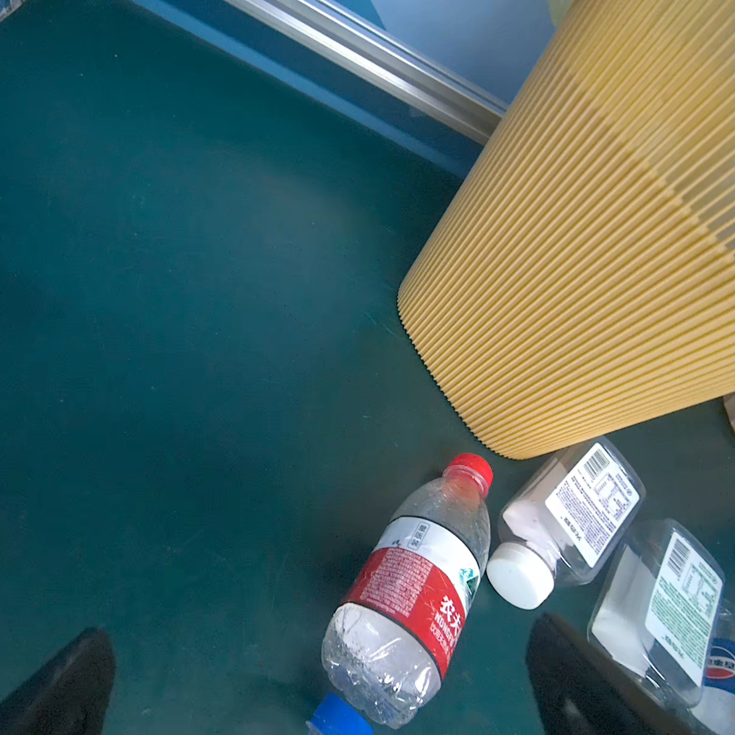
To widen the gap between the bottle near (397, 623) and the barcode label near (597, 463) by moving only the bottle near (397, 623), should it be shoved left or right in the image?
Left
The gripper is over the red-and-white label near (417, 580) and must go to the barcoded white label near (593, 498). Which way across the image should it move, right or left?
Right
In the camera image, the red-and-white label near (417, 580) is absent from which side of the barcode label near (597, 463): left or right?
Right
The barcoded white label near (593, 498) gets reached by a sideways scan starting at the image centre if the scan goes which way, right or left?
Right
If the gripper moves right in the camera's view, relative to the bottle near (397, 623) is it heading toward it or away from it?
Toward it
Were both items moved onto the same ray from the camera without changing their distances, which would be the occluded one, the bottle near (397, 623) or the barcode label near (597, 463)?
The barcode label
